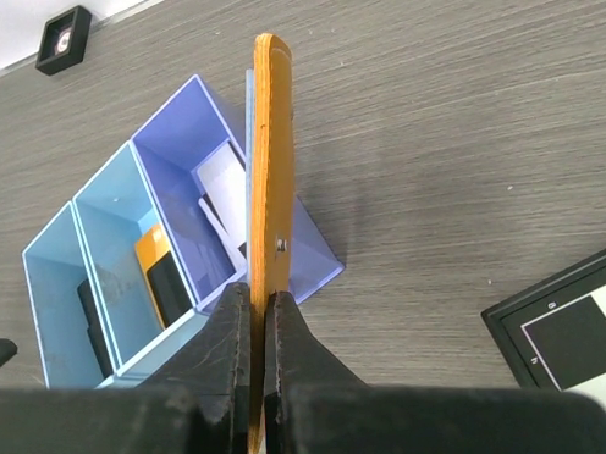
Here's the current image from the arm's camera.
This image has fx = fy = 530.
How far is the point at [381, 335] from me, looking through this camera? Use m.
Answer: Roughly 0.33 m.
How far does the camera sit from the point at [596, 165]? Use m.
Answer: Roughly 0.30 m.
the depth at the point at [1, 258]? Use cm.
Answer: Roughly 59 cm.
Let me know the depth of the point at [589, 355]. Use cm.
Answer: Roughly 26 cm.
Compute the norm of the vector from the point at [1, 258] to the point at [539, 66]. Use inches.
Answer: Roughly 23 in.
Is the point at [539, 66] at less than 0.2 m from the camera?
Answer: No.
